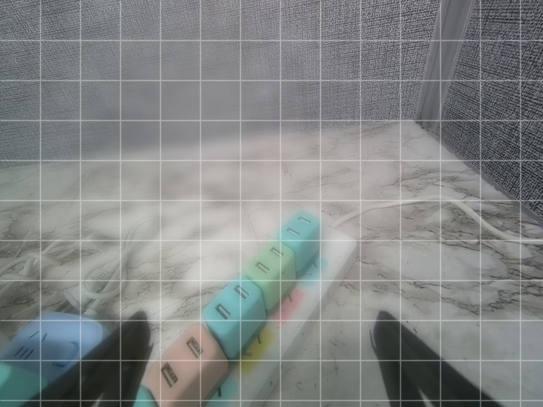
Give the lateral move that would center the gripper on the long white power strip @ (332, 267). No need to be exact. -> 66mm to the right
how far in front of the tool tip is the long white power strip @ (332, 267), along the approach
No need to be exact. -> 113mm
